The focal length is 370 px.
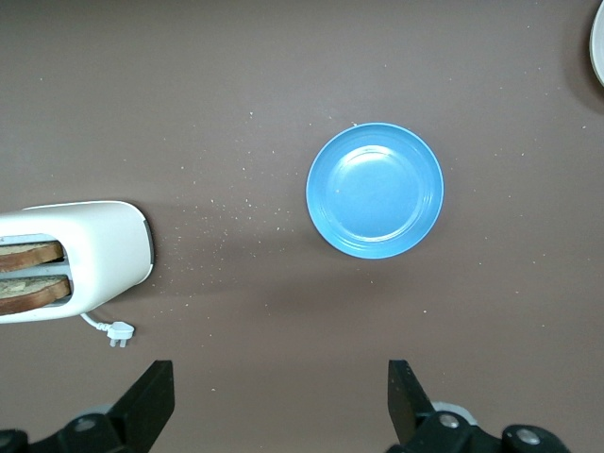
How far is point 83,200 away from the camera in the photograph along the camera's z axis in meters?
0.575

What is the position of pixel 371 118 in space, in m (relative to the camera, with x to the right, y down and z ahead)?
(0.097, -0.165, 0.538)

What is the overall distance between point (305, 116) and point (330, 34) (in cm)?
11.9

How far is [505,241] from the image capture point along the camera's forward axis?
0.564 meters

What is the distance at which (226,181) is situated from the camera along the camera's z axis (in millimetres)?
562

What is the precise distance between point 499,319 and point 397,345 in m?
0.169

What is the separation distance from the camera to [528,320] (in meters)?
0.585

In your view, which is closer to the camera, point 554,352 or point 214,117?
point 214,117

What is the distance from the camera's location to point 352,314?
593mm

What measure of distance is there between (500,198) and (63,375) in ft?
2.569

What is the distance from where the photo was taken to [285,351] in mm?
609

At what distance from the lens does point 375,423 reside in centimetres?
62.7

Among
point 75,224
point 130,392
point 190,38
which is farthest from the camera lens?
point 190,38

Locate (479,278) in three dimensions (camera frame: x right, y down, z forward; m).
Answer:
(0.276, 0.077, 0.576)

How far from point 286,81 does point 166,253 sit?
325 mm

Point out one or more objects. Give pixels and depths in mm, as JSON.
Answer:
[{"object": "toaster", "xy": [105, 256], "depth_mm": 448}, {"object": "bread slices", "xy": [33, 294], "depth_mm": 388}, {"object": "blue plate", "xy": [375, 189], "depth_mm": 549}]

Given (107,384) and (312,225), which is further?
(107,384)

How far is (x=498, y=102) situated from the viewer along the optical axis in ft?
1.734
